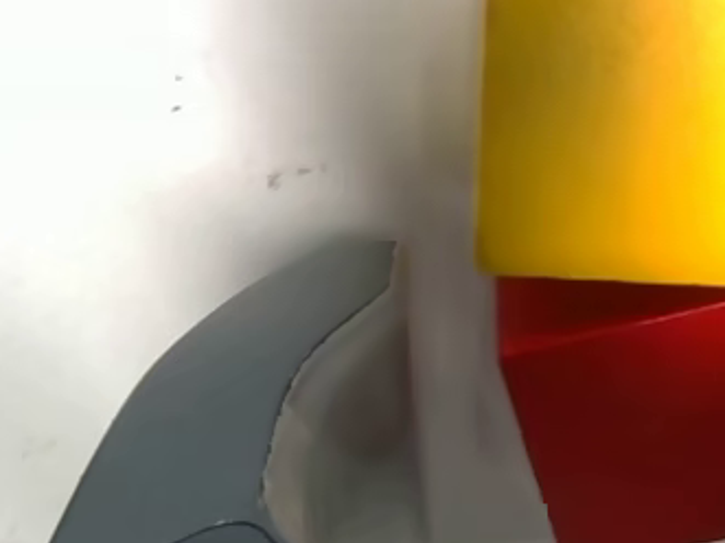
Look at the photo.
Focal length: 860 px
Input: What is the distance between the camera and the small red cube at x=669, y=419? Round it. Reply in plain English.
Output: The distance between the lens and the small red cube at x=669, y=419 is 4 inches.
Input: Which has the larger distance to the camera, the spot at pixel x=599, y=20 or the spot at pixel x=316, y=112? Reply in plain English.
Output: In terms of distance to the camera, between the spot at pixel x=599, y=20 and the spot at pixel x=316, y=112 the larger belongs to the spot at pixel x=316, y=112.
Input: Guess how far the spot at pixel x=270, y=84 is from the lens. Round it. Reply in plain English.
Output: The estimated depth of the spot at pixel x=270, y=84 from the camera is 6 inches.
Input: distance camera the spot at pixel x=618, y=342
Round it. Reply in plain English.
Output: Measured from the camera, the spot at pixel x=618, y=342 is 4 inches away.
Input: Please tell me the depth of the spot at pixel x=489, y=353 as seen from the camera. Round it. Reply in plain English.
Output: Relative to the camera, the spot at pixel x=489, y=353 sits at a depth of 6 inches.
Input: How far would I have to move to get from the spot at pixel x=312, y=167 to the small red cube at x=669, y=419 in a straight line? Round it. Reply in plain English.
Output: The distance of the spot at pixel x=312, y=167 from the small red cube at x=669, y=419 is about 3 inches.
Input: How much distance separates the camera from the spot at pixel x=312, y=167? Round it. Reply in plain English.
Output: The spot at pixel x=312, y=167 is at a depth of 6 inches.
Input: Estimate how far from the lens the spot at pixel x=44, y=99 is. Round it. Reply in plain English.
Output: The distance between the lens and the spot at pixel x=44, y=99 is 6 inches.
